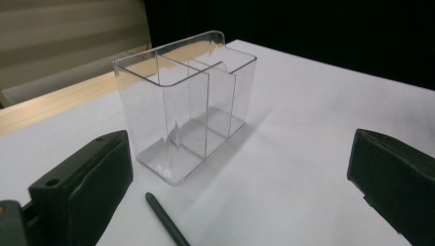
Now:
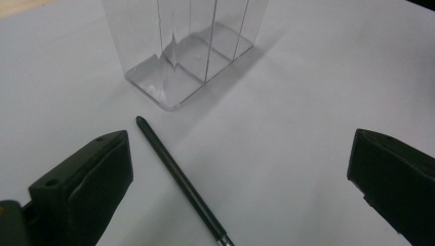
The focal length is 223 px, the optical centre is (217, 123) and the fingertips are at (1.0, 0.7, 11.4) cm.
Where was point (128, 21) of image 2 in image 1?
[141, 114]
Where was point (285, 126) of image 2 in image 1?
[281, 190]
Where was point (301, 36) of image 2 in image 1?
[285, 111]
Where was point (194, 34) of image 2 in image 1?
[194, 118]
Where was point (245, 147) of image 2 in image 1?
[246, 213]
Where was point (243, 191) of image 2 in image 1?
out of view
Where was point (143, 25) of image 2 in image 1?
[152, 116]
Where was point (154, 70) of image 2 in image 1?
[161, 151]
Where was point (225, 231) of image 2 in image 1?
out of view
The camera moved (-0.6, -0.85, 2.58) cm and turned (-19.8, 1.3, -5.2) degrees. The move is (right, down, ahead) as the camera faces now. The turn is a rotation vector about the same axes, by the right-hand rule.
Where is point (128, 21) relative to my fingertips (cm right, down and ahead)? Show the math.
Same point in image 1: (141, 114)
Lens distortion: small
Corrected for the turn = (141, 114) rotated by (19.8, -1.3, 5.2) degrees = (134, 24)
Disparity in x = 134 − 128 = 6 px, too small to triangulate
Estimated depth ≈ 13.4 cm
Right of the camera = (x − centre x) × depth ÷ focal length = (128 − 217) × 13.4 ÷ 223 = -5.3 cm
Down from the camera = (y − centre y) × depth ÷ focal length = (21 − 123) × 13.4 ÷ 223 = -6.1 cm
From the fingertips = (right, down, depth) − fingertips = (-5.3, -6.1, 13.4) − (1.0, 0.7, 11.4) = (-6.3, -6.8, 2.0) cm
Between the fingers? no
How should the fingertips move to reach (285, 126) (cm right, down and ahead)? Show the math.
Same point in image 1: (281, 190)
Lens distortion: small
Corrected for the turn = (281, 190) rotated by (19.8, -1.3, 5.2) degrees = (270, 116)
Disparity in x = 270 − 285 = -15 px
Pixels from centre = 270 − 217 = 53 px
Depth = (focal length × move right − pixels from centre × move ahead) ÷ disparity = (223 × (-0.6) − 53 × 2.58) ÷ (-15) = (-133.8 − 136.74) ÷ (-15) = -270.54 ÷ (-15) = 18.0 cm
Right of the camera = (x − centre x) × depth ÷ focal length = (285 − 217) × 18.0 ÷ 223 = 5.5 cm
Down from the camera = (y − centre y) × depth ÷ focal length = (126 − 123) × 18.0 ÷ 223 = 0.2 cm
From the fingertips = (right, down, depth) − fingertips = (5.5, 0.2, 18.0) − (1.0, 0.7, 11.4) = (4.5, -0.5, 6.6) cm
Between the fingers? no
